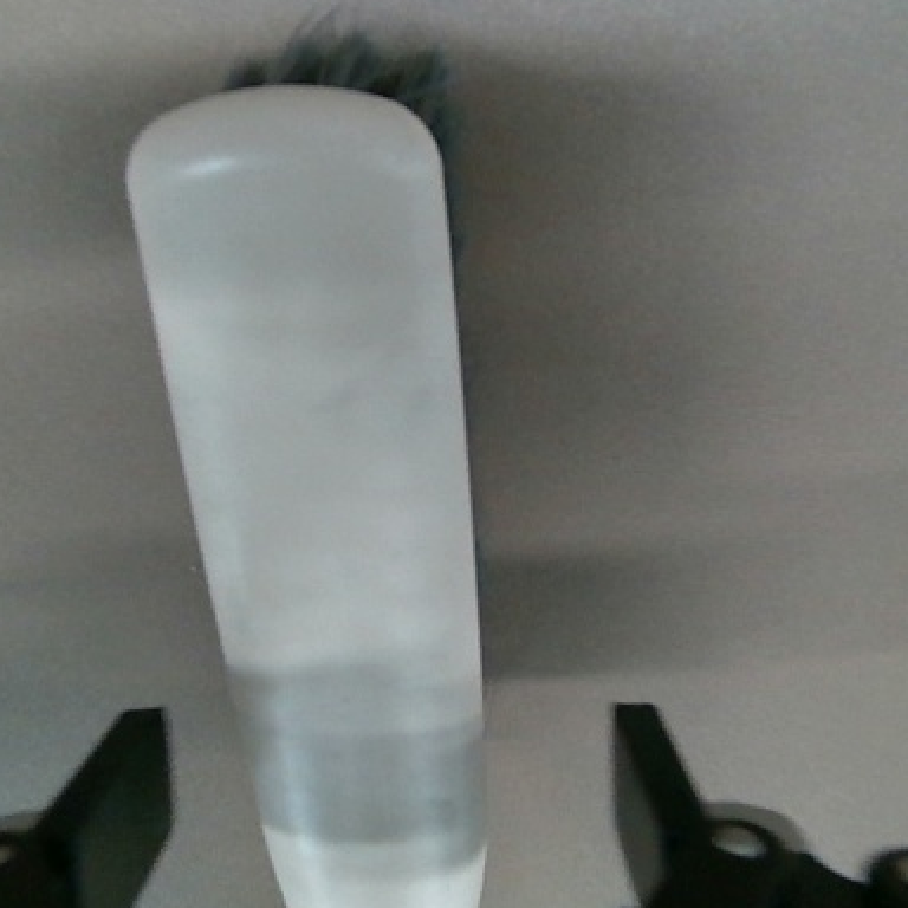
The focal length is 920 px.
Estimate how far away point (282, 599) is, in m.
0.135
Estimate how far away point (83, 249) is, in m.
0.156
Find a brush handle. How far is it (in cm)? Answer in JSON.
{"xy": [315, 545], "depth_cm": 13.2}
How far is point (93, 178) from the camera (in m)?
0.151
